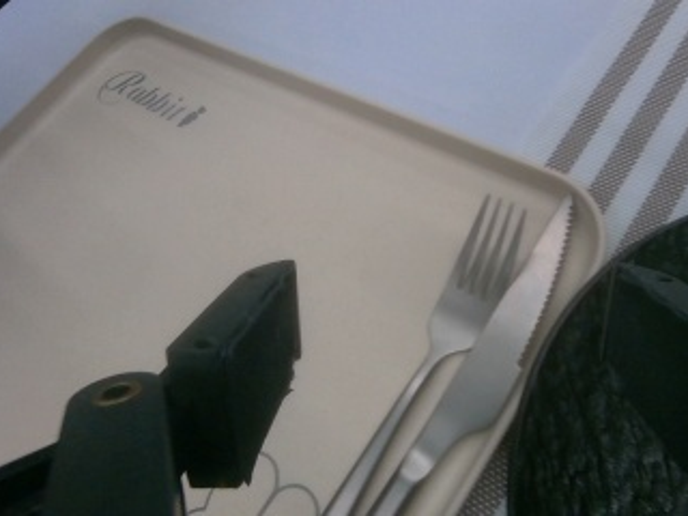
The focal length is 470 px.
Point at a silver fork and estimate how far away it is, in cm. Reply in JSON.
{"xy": [480, 280], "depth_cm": 19.6}
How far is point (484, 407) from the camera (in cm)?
17.0
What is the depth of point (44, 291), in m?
0.256
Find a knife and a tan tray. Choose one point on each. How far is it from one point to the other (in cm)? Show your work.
Knife: at (469, 405), depth ≈ 17.2 cm
Tan tray: at (188, 166), depth ≈ 26.7 cm
Offset in the image plane ≈ 18.4 cm
Depth offset = 26.7 − 17.2 = 9.5 cm
Distance = √(offset in the image plane² + depth offset²) = √(18.4² + 9.5²) = 20.7 cm
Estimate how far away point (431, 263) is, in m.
0.206
